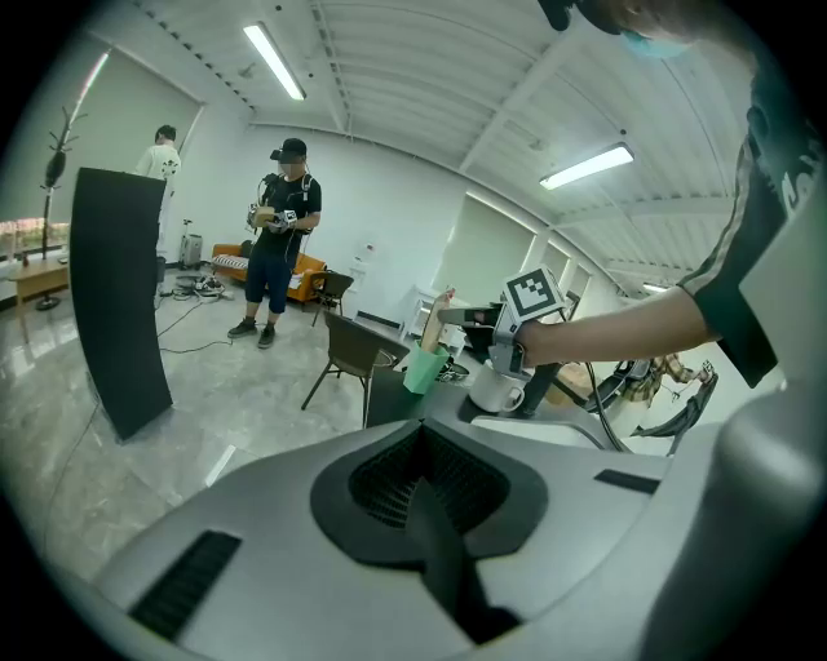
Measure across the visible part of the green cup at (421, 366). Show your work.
True size: about 6.0 cm
Endpoints: (409, 360), (437, 374)
Size in the image = sqrt((437 - 409)^2 + (374 - 360)^2) = 31 px
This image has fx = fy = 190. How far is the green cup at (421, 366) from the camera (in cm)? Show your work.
Distance from the camera = focal length * true size / size in the image = 190 * 6.0 / 31 = 36.8 cm
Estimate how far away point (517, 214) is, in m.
3.054
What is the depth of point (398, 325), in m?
3.316
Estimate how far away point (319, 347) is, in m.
1.818
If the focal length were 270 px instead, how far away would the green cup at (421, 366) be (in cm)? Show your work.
Distance from the camera = focal length * true size / size in the image = 270 * 6.0 / 31 = 52.3 cm
